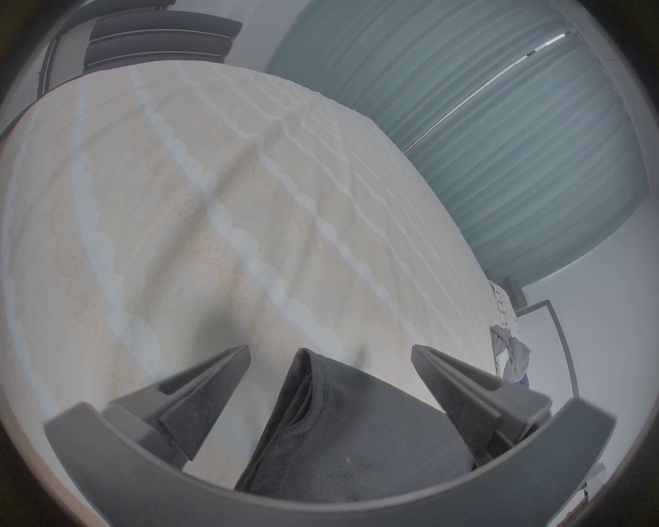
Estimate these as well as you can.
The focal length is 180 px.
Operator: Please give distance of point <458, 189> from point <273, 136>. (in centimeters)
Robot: 155.8 centimetres.
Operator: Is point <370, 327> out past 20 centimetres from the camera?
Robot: No.
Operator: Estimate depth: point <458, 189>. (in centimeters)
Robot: 117.1 centimetres.
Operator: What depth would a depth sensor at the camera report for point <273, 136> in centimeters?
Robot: 18.0 centimetres.
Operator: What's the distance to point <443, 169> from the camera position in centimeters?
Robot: 115.5 centimetres.
